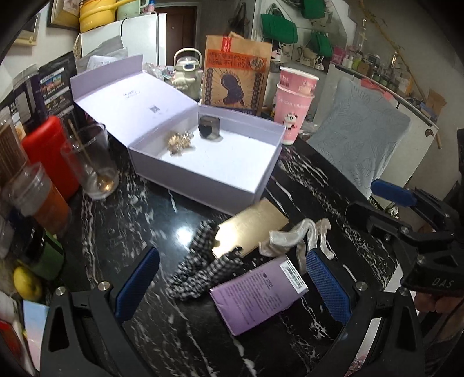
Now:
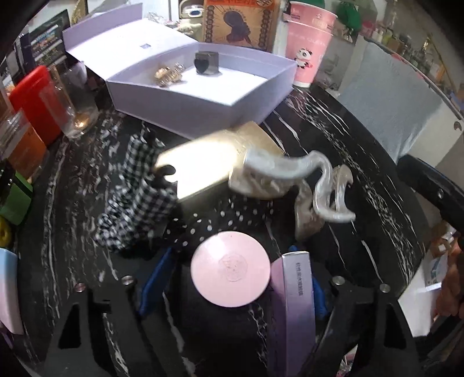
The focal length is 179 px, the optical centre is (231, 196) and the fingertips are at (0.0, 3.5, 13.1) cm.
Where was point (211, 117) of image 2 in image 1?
[233, 195]
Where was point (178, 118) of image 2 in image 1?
[201, 191]
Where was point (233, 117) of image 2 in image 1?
[253, 198]
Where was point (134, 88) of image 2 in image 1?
[158, 161]
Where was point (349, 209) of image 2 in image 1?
[330, 249]
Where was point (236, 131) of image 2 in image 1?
[256, 208]
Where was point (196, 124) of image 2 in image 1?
[219, 197]
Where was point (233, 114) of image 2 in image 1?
[254, 197]
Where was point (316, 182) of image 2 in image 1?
[307, 238]
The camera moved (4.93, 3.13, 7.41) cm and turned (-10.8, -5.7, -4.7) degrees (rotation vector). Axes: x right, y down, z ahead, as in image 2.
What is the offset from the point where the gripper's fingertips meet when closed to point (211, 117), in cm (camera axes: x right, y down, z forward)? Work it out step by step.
Match in image 1: (233, 195)
Lens distortion: too large to triangulate
Depth by eye ≈ 14.5 cm
Right of the camera ≈ -1.8 cm
Down from the camera ≈ -7.0 cm
Offset = (right, down, depth) - fingertips = (-1.8, -7.0, 14.5) - (0.0, 3.5, 13.1) = (-1.8, -10.5, 1.4) cm
Between the fingers? no
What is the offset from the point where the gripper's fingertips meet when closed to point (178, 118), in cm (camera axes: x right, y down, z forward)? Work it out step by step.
Match in image 1: (201, 191)
Lens distortion: too large to triangulate
Depth by eye ≈ 16.8 cm
Right of the camera ≈ -5.6 cm
Down from the camera ≈ -8.2 cm
Offset = (right, down, depth) - fingertips = (-5.6, -8.2, 16.8) - (0.0, 3.5, 13.1) = (-5.6, -11.7, 3.7) cm
Between the fingers? no
